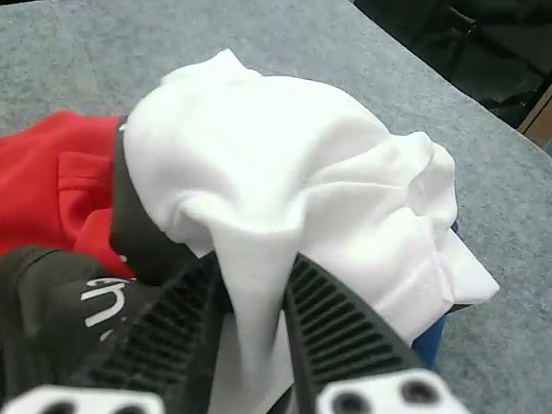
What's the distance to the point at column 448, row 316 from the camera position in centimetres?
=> Approximately 25.9cm.
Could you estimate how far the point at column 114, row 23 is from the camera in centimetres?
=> Approximately 38.6cm.
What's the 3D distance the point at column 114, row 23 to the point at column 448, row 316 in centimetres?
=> Approximately 35.6cm.
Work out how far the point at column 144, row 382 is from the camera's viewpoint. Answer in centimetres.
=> Approximately 8.4cm.
